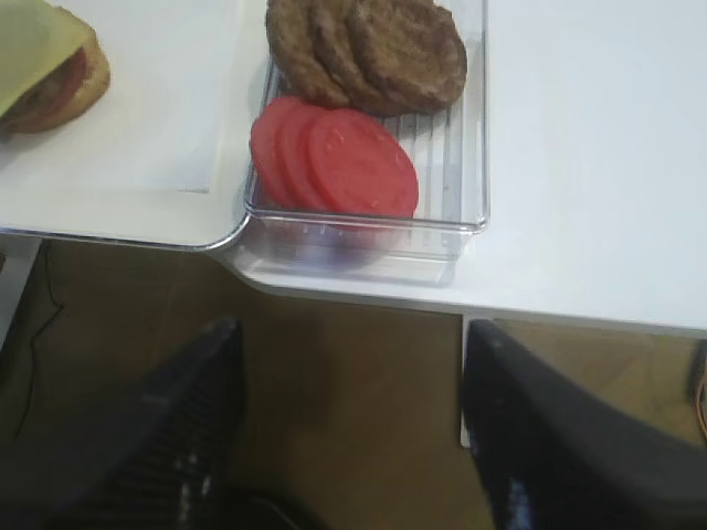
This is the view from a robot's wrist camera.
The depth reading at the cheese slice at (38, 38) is 339 millimeters.
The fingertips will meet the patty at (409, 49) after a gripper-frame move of 36 millimeters right, 59 millimeters up and 263 millimeters forward.
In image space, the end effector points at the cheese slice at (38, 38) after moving up.
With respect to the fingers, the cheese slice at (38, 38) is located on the left.
